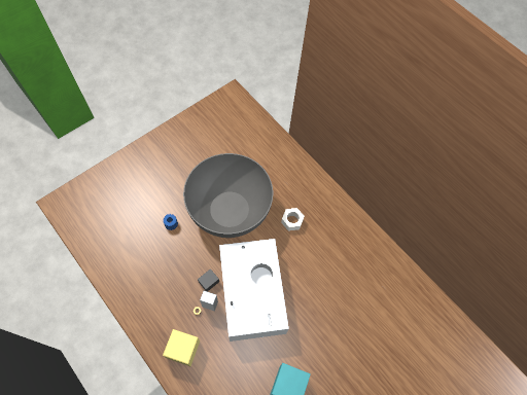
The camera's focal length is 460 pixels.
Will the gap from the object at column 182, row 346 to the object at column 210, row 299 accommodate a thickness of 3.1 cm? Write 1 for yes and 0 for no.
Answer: 1
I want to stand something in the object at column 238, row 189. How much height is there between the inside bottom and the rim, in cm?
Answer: 7.9
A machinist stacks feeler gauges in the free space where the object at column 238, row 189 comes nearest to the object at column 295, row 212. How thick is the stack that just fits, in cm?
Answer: 3.8
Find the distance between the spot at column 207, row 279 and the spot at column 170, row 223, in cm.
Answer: 13.2
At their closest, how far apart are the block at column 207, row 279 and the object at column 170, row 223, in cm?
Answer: 11.3
